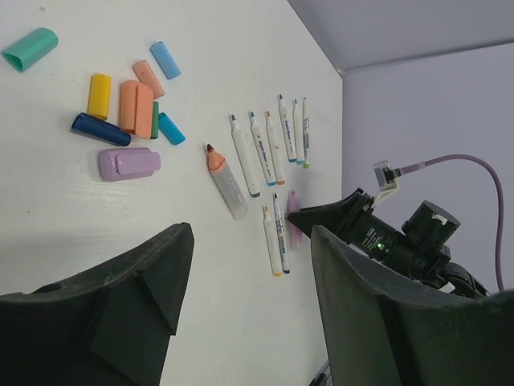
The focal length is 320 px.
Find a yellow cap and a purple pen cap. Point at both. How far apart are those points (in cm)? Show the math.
Yellow cap: pixel (100, 82), depth: about 21.8 cm
Purple pen cap: pixel (120, 164), depth: about 22.5 cm
Difference across the image: about 5.8 cm
Depth difference = 22.5 - 21.8 = 0.7 cm
Total distance = sqrt(difference across the image^2 + depth difference^2) = sqrt(5.8^2 + 0.7^2) = 5.8 cm
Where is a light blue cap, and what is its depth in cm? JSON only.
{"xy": [159, 51], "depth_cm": 26.8}
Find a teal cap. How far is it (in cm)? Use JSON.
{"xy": [42, 40], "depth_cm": 18.4}
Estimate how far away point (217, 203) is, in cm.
35.2
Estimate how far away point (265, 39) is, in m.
0.45
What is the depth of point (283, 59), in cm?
50.5
